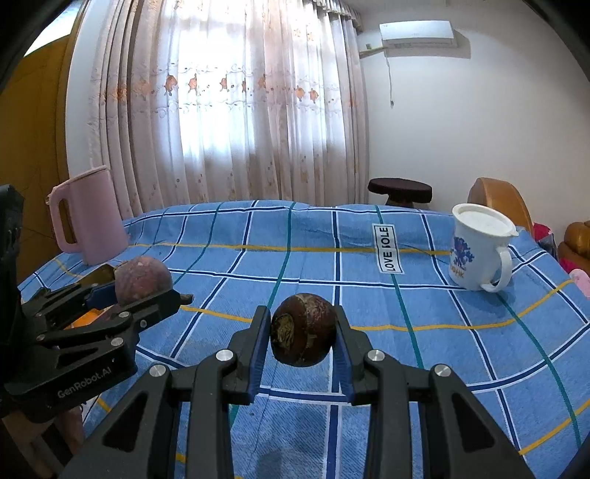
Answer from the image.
Question: Quick one: depth of the point at 454,110? No need to be exact.
Answer: 58 inches

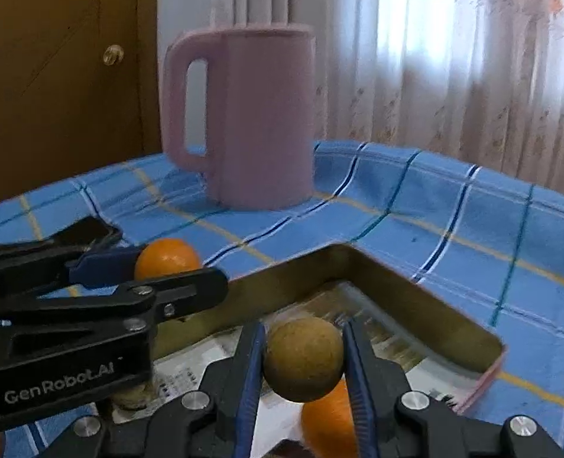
Question: Quick one: depth of the point at 130,296? No need to be exact.
Answer: 5 inches

